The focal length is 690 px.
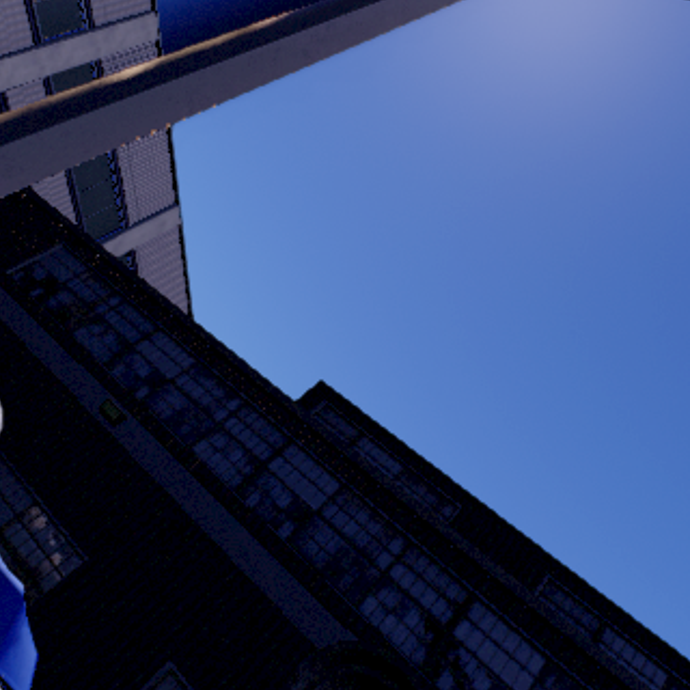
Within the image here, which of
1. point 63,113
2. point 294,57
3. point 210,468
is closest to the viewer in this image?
point 63,113

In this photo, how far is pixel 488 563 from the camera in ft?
36.8

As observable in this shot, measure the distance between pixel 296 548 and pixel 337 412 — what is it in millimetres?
5740

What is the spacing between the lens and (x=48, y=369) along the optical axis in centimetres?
1329

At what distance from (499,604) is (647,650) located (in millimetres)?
4616

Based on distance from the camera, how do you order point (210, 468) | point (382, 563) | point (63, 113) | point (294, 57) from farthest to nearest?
point (210, 468), point (382, 563), point (294, 57), point (63, 113)

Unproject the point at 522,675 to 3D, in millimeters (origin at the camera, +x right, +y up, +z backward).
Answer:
(2434, -4480, -10513)

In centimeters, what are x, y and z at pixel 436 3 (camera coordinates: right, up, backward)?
(46, 172, -327)

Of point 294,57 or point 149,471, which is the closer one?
point 294,57

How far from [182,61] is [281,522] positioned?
33.1 feet

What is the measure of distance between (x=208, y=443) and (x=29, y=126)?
1093 centimetres

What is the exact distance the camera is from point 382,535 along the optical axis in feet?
38.4

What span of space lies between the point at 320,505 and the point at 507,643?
134 inches

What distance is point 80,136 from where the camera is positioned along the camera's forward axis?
2166mm

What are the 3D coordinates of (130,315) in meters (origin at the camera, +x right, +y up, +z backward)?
(-4.59, 0.68, -14.56)

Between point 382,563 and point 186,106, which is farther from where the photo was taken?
point 382,563

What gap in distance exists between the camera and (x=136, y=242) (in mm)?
26729

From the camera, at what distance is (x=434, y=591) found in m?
11.2

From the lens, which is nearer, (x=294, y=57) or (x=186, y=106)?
(x=186, y=106)

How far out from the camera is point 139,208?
85.5 feet

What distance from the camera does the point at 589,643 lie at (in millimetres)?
10568

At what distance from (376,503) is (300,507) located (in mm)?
1248

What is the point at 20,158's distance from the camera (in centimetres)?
205
